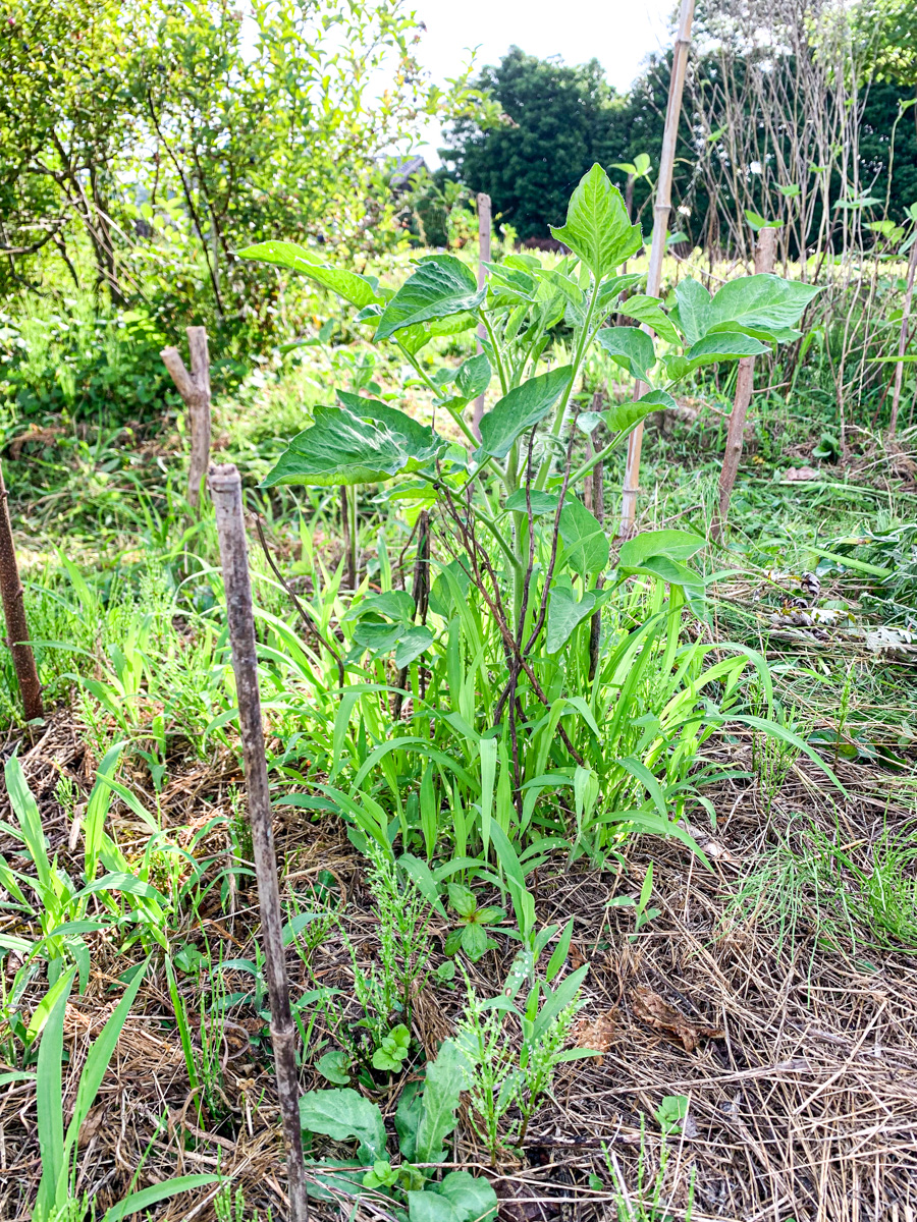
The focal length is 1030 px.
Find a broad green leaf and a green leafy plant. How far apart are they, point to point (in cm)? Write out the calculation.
Broad green leaf: at (100, 1058), depth ≈ 104.0 cm
Green leafy plant: at (530, 551), depth ≈ 127.1 cm
Difference across the image ≈ 69.2 cm
Depth difference = 127.1 - 104.0 = 23.1 cm
Distance = √(difference across the image² + depth difference²) = √(69.2² + 23.1²) = 73.0 cm
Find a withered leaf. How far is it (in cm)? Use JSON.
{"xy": [668, 1019], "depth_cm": 121.8}
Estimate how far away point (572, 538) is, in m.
1.331
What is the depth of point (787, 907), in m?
1.361
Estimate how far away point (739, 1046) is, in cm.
120.0
